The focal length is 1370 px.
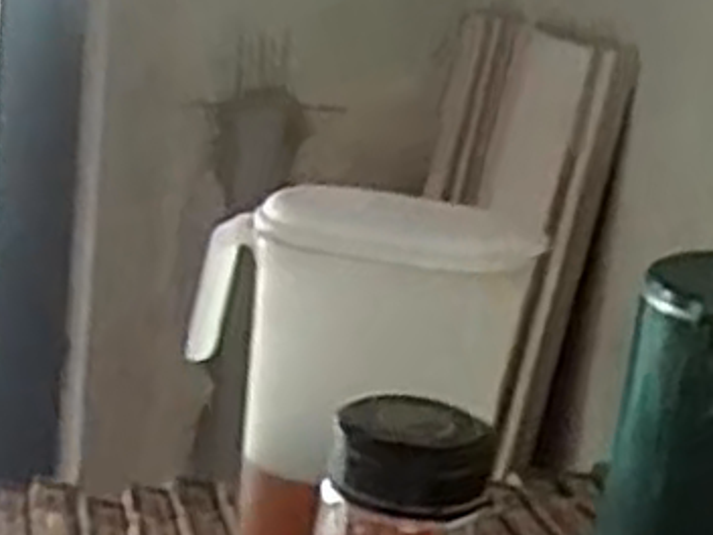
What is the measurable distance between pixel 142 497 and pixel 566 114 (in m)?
0.56

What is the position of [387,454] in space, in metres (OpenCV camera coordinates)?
(0.012, 0.076, 0.555)

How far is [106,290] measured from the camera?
5.832 ft

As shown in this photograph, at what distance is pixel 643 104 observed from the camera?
1139 mm

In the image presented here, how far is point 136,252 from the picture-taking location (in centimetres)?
171.4

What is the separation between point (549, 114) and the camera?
4.276 feet

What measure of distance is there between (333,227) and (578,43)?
0.62 metres

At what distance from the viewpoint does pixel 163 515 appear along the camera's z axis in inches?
37.24

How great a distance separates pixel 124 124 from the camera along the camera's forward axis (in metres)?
1.63

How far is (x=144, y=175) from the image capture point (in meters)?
1.64

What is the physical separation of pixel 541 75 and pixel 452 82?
0.588 ft

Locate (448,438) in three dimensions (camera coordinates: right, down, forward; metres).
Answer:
(0.038, 0.070, 0.567)

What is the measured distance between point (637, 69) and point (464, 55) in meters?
0.29

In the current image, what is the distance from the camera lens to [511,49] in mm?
1367

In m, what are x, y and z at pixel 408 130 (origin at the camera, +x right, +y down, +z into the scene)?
(0.056, -0.150, 1.518)

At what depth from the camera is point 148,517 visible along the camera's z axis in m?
0.94

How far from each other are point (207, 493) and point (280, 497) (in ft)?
0.85
